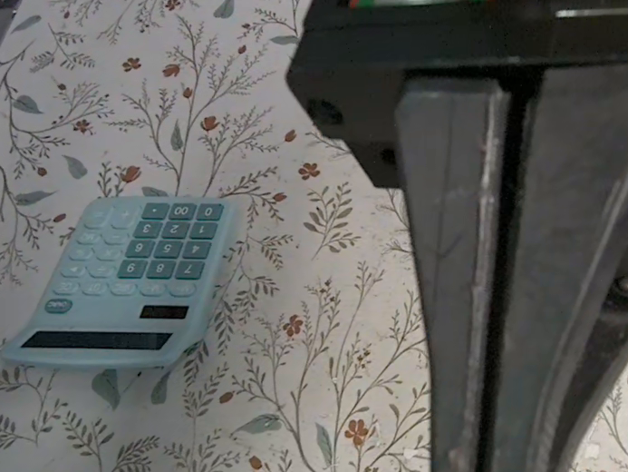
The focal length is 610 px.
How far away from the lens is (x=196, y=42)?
0.63 meters

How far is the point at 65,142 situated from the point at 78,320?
0.19 meters

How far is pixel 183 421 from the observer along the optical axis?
1.480 ft

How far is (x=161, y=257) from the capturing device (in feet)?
1.63

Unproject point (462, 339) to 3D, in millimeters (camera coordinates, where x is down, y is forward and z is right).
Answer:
(16, 96, 24)

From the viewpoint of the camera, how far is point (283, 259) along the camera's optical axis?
49.2 centimetres

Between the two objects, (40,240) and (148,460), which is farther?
(40,240)

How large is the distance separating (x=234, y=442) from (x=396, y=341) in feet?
0.41

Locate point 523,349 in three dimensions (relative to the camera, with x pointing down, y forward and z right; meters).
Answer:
(0.016, 0.090, 0.032)

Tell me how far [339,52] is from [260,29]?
52.2cm

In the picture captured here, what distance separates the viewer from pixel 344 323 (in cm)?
45.0

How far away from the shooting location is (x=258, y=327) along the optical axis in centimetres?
47.0

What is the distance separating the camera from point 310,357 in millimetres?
447

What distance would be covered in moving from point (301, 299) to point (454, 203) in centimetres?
37.4

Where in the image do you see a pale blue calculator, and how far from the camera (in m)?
(126, 287), 0.489 m

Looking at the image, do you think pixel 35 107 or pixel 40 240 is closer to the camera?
pixel 40 240

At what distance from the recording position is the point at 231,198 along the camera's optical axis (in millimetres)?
534

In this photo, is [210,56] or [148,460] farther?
[210,56]
